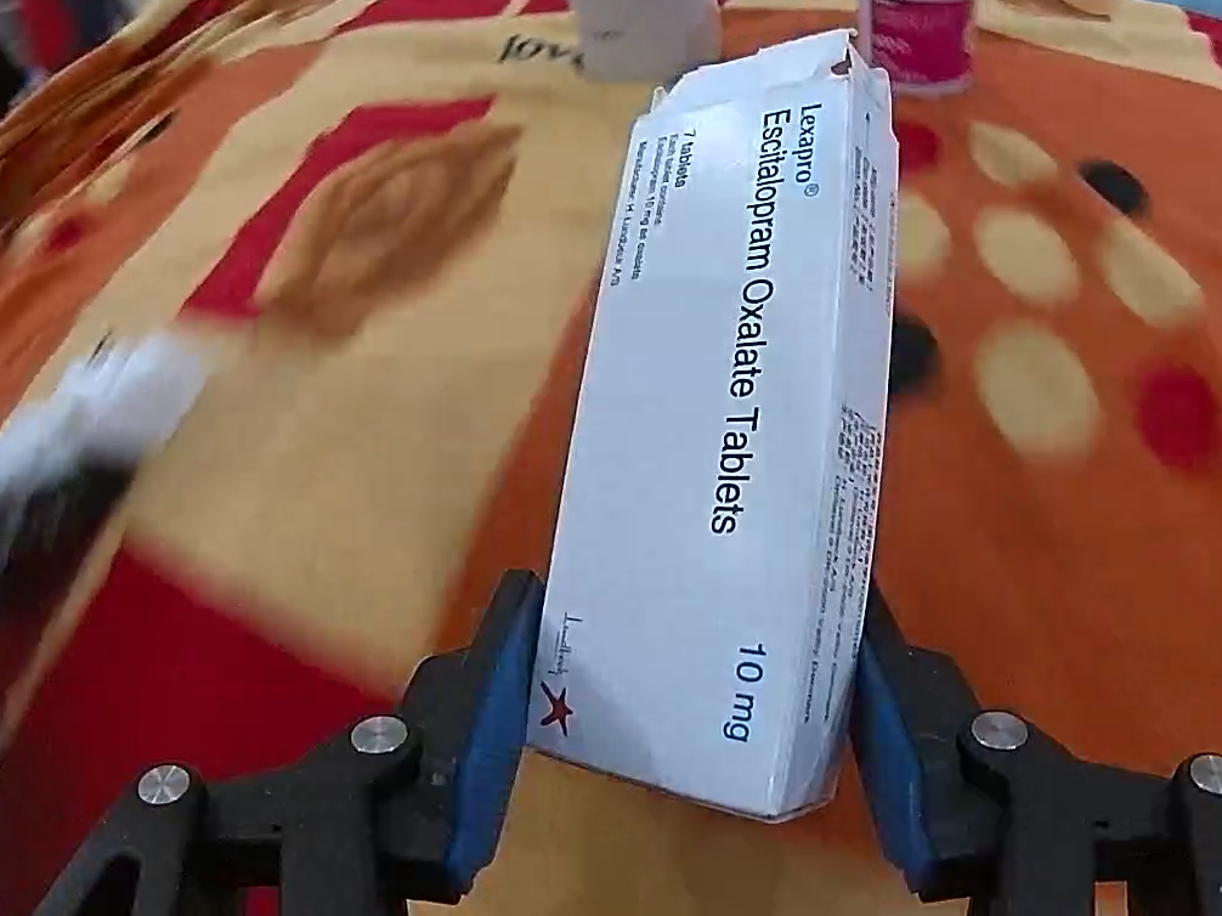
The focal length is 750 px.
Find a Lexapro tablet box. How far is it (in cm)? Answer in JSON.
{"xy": [739, 411], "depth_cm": 10.0}
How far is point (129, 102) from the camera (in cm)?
42.8
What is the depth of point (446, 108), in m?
0.320
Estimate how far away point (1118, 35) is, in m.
0.299
